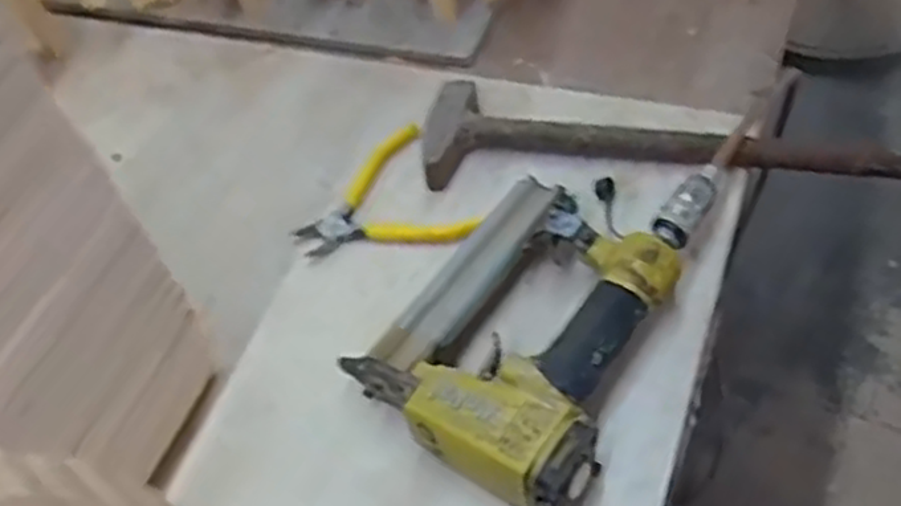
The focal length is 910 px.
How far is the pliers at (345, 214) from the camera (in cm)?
59.0
